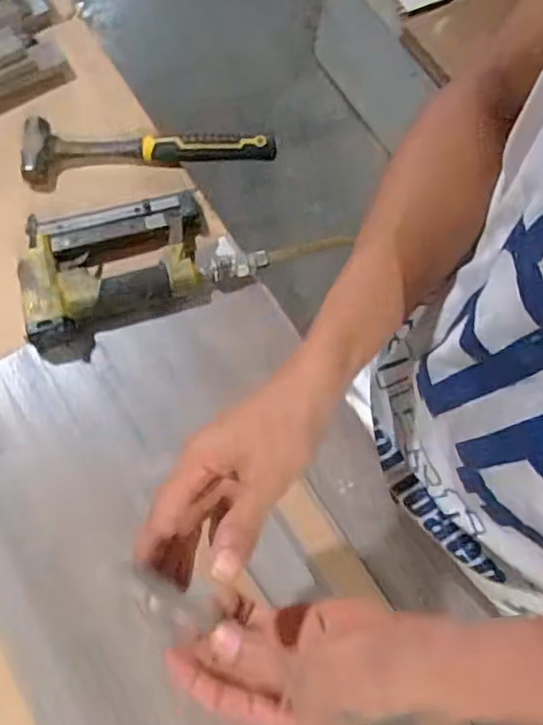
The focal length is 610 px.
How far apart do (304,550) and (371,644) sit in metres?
0.191

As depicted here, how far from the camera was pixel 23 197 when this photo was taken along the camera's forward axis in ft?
2.128

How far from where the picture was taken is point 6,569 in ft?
1.692

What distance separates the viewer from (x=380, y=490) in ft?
1.846

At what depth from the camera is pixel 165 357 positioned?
594 millimetres

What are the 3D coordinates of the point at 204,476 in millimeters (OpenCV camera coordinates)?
(-43, 67, 358)

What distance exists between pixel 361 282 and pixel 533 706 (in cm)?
25.4

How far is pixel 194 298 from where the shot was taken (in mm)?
611

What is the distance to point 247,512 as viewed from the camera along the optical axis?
13.63 inches

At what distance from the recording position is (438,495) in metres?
0.439

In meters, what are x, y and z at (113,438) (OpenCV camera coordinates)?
(-0.154, 0.072, 0.564)

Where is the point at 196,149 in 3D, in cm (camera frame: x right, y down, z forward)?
(-9.0, -23.8, 67.1)

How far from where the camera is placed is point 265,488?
1.164 ft

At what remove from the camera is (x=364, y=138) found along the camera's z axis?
6.562 ft

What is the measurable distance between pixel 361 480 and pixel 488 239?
0.838 feet

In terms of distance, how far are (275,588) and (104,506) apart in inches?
6.58

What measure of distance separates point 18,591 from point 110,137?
51.0 cm
